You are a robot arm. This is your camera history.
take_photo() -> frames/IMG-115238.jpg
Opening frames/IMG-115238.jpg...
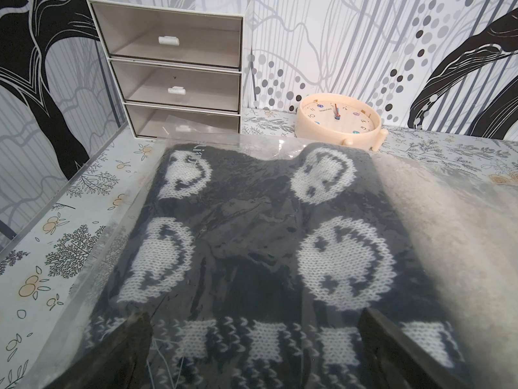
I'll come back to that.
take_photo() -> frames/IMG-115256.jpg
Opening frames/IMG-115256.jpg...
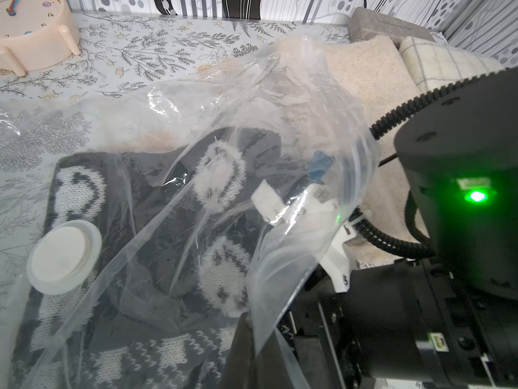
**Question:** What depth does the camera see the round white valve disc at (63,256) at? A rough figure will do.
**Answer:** 0.18 m

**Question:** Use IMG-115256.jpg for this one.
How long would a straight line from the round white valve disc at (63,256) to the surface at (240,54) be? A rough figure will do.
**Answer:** 0.35 m

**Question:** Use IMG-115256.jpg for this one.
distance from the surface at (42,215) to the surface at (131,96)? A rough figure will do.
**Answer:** 0.17 m

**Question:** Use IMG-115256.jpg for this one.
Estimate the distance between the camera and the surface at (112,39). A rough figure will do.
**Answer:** 0.32 m

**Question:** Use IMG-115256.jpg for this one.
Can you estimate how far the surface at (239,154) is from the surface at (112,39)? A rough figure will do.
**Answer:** 0.27 m

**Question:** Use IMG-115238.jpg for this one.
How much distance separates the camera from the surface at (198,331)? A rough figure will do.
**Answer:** 0.12 m

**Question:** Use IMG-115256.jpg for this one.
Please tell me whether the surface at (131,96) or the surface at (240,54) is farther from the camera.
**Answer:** The surface at (240,54)

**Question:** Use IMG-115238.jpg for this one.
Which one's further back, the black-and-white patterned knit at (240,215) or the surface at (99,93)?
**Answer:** The surface at (99,93)

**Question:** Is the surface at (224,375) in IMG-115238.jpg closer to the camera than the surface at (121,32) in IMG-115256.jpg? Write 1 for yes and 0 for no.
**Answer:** 1

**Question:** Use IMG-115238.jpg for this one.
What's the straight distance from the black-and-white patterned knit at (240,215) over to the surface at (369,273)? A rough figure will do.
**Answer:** 0.10 m

